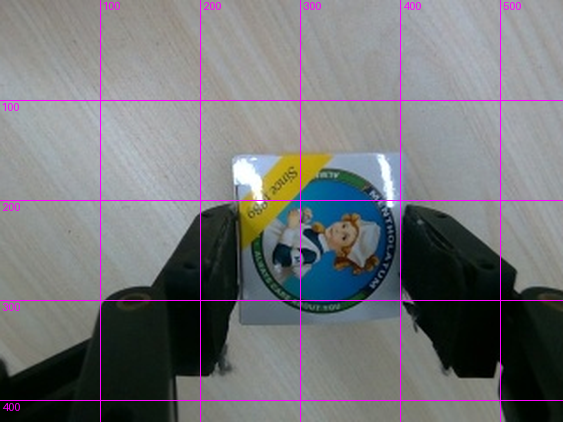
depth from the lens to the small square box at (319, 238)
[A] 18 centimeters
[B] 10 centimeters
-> B
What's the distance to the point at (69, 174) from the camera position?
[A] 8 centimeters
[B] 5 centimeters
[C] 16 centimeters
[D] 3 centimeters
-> C
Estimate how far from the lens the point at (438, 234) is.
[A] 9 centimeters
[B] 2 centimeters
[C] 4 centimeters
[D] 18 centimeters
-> A
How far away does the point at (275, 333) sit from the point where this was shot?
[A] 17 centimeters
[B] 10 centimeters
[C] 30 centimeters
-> A
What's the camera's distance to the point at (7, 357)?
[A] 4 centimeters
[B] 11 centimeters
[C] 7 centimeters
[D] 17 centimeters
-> D
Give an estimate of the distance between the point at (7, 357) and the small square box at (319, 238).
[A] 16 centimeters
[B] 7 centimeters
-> A
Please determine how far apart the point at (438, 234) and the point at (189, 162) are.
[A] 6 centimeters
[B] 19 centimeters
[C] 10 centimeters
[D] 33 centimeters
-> C
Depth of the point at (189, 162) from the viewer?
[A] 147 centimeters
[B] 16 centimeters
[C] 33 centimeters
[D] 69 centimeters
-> B
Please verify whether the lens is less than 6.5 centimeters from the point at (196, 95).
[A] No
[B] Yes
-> A
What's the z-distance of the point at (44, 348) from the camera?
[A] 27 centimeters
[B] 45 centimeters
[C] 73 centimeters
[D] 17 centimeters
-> D
